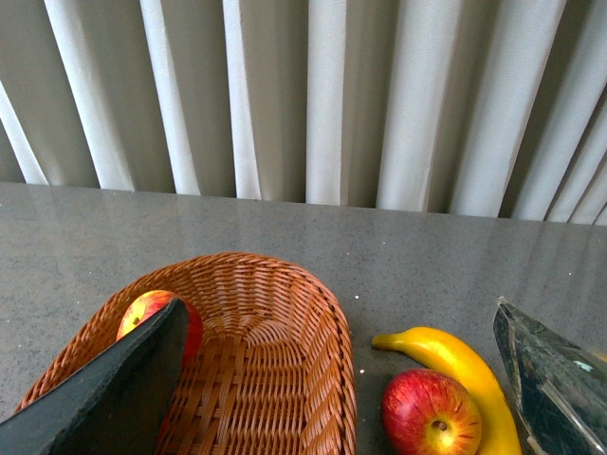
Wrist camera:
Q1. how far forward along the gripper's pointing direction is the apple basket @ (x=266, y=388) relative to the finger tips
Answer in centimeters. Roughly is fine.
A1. 15 centimeters more.

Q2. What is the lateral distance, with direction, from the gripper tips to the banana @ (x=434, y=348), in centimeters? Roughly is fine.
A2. Roughly 12 centimeters right.

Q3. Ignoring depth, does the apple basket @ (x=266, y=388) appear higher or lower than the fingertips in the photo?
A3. In the photo, the apple basket @ (x=266, y=388) appears lower than the fingertips.

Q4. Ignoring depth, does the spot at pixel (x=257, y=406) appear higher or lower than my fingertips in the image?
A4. In the image, the spot at pixel (x=257, y=406) appears lower than the fingertips.

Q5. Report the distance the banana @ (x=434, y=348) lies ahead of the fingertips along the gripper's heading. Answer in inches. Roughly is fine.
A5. I'd say 7 inches.

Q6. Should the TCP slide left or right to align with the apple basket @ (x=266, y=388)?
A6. Hmm, left.

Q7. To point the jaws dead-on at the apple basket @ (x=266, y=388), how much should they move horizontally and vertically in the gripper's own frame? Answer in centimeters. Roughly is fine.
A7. It's 4 centimeters left and 23 centimeters down.

